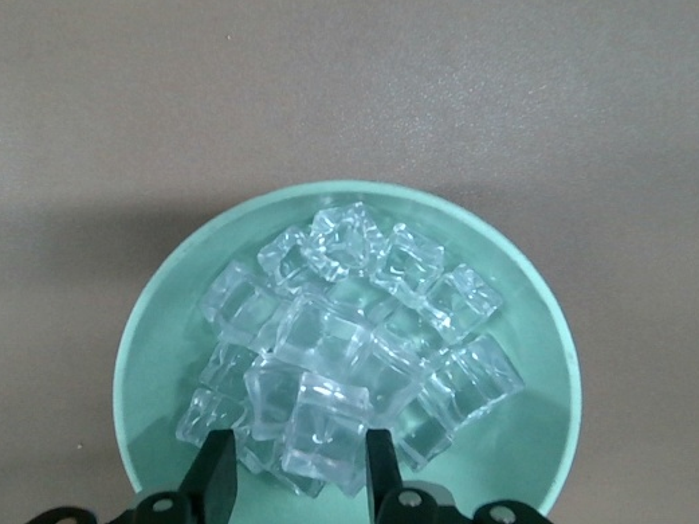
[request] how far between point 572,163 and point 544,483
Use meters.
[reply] 0.109 m
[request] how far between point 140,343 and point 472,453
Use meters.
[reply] 0.114 m
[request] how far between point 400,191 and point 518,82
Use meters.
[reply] 0.079 m
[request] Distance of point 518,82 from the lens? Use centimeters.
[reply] 18.5 cm
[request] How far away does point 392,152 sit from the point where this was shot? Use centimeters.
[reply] 18.8 cm
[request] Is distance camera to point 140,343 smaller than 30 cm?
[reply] yes
